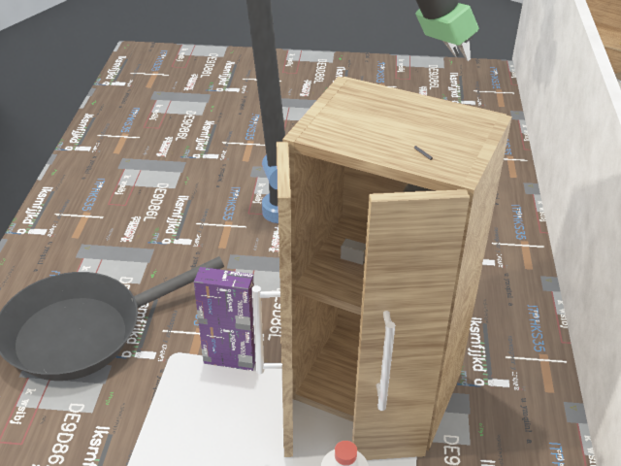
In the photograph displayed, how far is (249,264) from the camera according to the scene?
1541 millimetres

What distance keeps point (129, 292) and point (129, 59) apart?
95.3 cm

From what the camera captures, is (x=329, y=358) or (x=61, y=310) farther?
(x=61, y=310)

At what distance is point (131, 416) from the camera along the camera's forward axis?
4.157ft

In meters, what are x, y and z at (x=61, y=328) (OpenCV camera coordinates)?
(-0.436, 0.167, 1.404)

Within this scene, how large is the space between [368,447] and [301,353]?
0.572 ft

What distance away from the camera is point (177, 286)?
142.2 centimetres

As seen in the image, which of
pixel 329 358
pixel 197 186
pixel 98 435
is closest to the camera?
pixel 98 435

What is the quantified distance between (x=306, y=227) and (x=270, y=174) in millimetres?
471

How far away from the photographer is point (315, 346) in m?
1.314

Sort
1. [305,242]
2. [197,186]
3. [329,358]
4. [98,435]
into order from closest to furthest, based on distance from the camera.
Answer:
[305,242], [98,435], [329,358], [197,186]

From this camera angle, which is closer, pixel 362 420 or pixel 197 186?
pixel 362 420

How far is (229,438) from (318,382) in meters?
0.171

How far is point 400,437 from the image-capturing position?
46.25 inches

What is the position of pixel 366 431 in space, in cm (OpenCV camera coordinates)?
(8.0, 28.6, 115.9)

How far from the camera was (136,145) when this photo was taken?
184.9 centimetres

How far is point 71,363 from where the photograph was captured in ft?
4.409

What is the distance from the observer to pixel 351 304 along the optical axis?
110.2cm

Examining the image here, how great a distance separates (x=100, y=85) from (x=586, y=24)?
1196 millimetres

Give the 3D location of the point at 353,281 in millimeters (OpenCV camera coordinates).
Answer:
(61, 68, 1137)

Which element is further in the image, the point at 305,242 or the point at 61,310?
the point at 61,310

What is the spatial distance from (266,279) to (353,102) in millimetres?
550

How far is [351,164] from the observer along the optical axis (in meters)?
0.956
